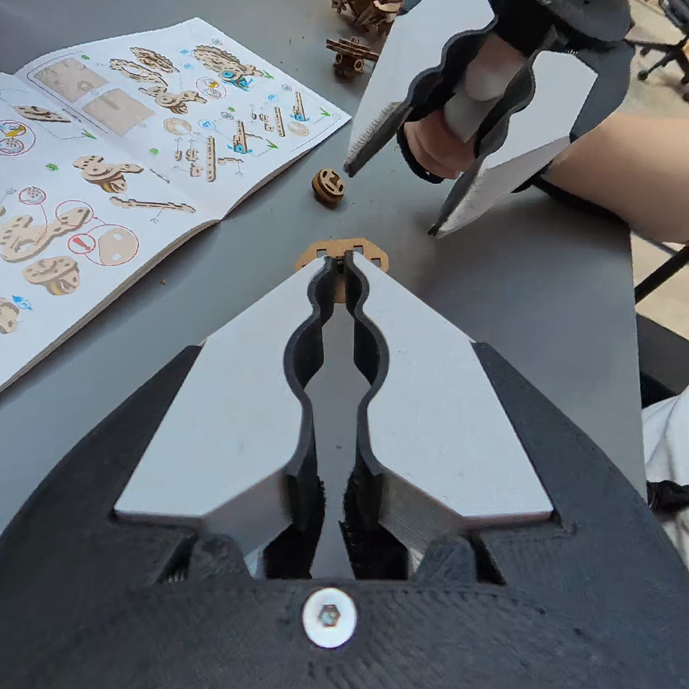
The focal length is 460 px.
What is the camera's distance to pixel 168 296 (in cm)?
20.4

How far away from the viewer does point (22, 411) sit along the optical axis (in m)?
0.17

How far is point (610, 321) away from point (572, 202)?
117mm

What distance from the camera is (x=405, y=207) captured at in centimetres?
29.3

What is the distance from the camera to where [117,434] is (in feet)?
0.26

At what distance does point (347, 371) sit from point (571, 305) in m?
0.17

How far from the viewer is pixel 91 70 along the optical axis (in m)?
0.25

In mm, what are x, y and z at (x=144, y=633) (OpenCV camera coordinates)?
(-21, 30, 53)

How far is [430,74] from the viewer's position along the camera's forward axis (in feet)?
0.48

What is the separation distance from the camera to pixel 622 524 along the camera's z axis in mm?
66

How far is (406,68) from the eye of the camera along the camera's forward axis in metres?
0.14

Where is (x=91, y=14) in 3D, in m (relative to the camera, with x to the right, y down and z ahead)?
(-0.168, -0.222, 0.282)

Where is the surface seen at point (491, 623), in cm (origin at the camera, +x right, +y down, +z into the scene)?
(1.6, 3.0, 5.3)

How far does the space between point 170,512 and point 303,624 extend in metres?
0.03

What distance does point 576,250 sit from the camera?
33.6 cm
